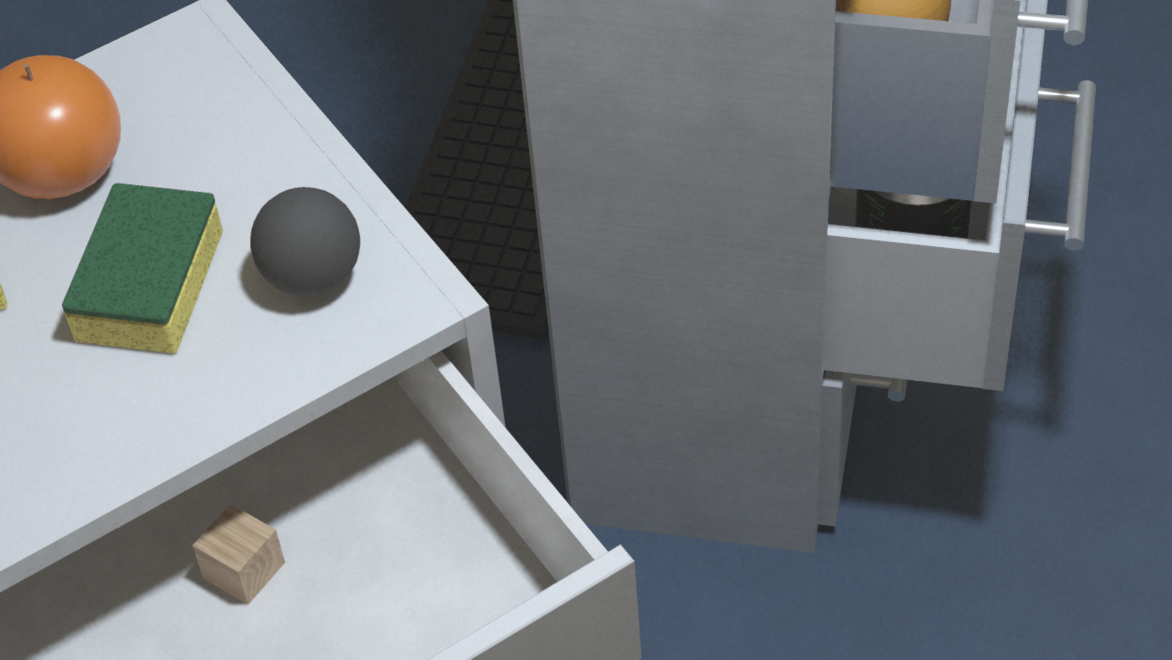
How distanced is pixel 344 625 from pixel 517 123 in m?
0.617

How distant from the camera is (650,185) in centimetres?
127.8

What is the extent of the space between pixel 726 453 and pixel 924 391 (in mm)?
206

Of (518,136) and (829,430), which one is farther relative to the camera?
(518,136)

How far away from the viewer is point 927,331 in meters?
1.355

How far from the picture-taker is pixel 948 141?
1.232 meters

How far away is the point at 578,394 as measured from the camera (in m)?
1.438

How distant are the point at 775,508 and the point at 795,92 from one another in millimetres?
375

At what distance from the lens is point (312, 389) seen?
1.193 meters

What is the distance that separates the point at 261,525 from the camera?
1.235 meters

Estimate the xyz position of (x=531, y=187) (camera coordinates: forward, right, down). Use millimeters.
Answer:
(1717, -40, -104)

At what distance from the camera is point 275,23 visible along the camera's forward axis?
1.867 m

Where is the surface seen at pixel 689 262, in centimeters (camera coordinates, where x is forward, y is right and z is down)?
(132.2, 5.8, -3.8)

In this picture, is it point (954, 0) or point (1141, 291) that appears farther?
point (1141, 291)

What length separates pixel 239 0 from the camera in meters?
1.886

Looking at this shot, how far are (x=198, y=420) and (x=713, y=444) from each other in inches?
15.10

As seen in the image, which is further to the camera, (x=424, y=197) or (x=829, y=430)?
(x=424, y=197)
